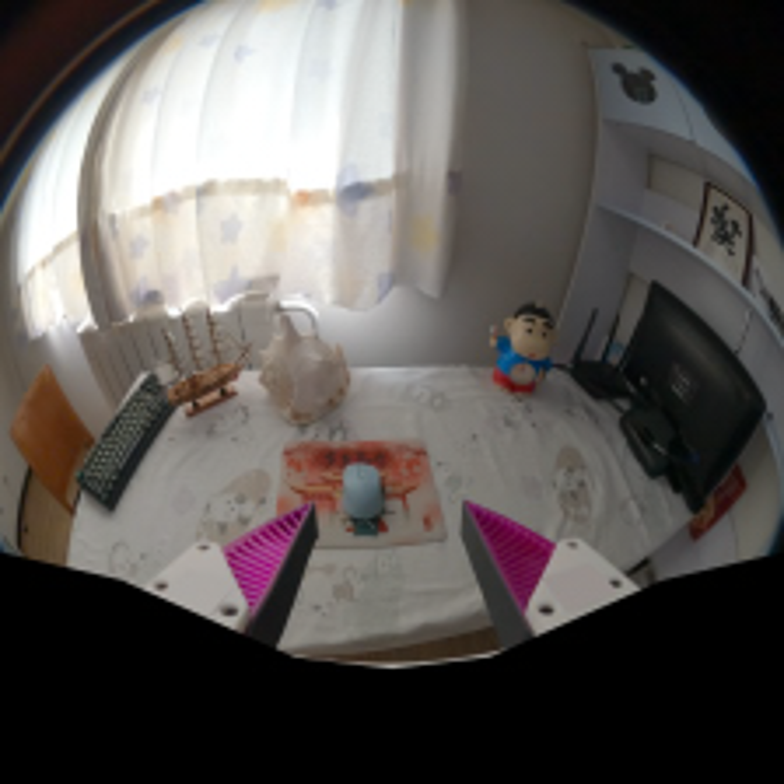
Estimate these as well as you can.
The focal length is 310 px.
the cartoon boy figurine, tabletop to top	20 cm
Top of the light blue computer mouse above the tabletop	6 cm
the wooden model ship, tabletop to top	10 cm
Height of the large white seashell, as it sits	14 cm
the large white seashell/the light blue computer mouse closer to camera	the light blue computer mouse
